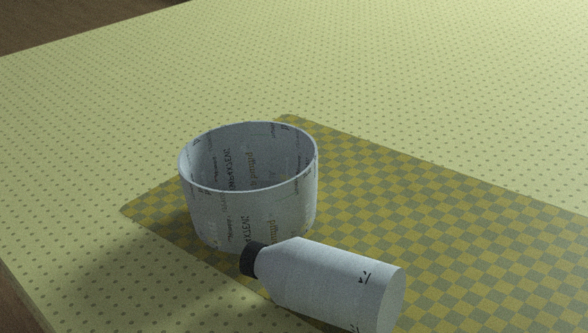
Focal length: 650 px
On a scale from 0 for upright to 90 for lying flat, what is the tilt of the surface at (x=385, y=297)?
2°
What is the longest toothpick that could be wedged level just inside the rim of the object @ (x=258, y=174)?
12.7 centimetres
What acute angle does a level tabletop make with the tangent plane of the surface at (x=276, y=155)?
85°
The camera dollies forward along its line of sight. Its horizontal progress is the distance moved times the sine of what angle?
58°
